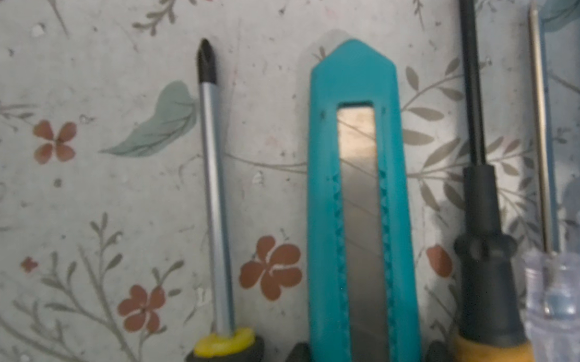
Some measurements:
Taking depth into account, what's the distance between the point at [143, 316] and the point at [155, 86]? 6.0 cm.
So how far is the point at [460, 87] from the teal utility knife @ [356, 174]? 4.1 cm.
please estimate depth for the teal utility knife @ [356, 174] 9.1 cm.
Give me the range from the camera to the point at [337, 309]. 8.8 cm.
Quick one: depth of the point at [460, 87]? 9.6 cm.
How far is the point at [30, 277] away from the point at [337, 309]? 8.4 cm.
